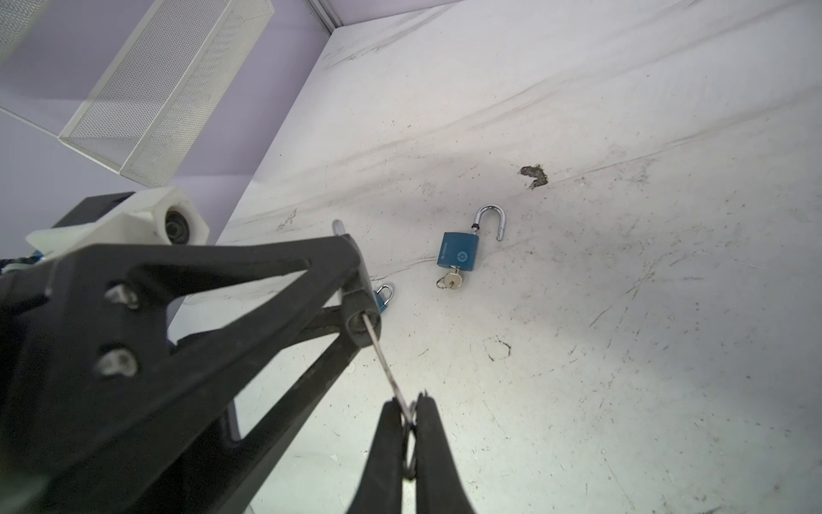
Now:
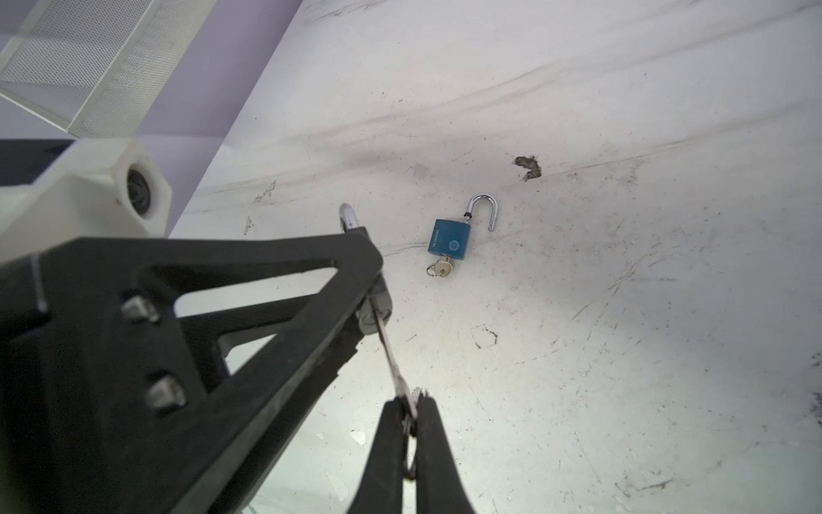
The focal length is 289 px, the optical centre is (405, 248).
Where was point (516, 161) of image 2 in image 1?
[522, 171]
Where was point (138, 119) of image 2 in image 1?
[178, 160]
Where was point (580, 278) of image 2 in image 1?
[595, 282]
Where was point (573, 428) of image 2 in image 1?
[599, 446]
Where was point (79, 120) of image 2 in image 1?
[129, 163]
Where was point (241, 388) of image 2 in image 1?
moved
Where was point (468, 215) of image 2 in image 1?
[475, 226]
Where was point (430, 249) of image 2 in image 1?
[440, 262]
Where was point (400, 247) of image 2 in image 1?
[411, 262]
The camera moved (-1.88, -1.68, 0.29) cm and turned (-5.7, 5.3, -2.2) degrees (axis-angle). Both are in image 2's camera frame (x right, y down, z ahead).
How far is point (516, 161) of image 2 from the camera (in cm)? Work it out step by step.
Match in image 1: (522, 171)
Lens distortion: small
With the camera's turn undone = (522, 171) rotated by (5.7, -5.3, 2.2) degrees = (498, 147)
Parallax in x = 498 - 516 = -18 px
Pixels from centre = 498 - 405 = 93 px
Depth = (focal length * move right - pixels from centre * move ahead) / parallax = (289 * (-1.88) - 93 * 0.29) / (-18) = (-543.32 - 26.97) / (-18) = -570.29 / (-18) = 31.7 cm
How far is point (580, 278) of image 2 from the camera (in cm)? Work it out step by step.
Match in image 1: (595, 282)
Lens distortion: small
With the camera's turn undone = (595, 282) rotated by (5.7, -5.3, 2.2) degrees = (557, 258)
Parallax in x = 557 - 580 = -23 px
Pixels from centre = 557 - 405 = 152 px
Depth = (focal length * move right - pixels from centre * move ahead) / parallax = (289 * (-1.88) - 152 * 0.29) / (-23) = (-543.32 - 44.08) / (-23) = -587.4 / (-23) = 25.5 cm
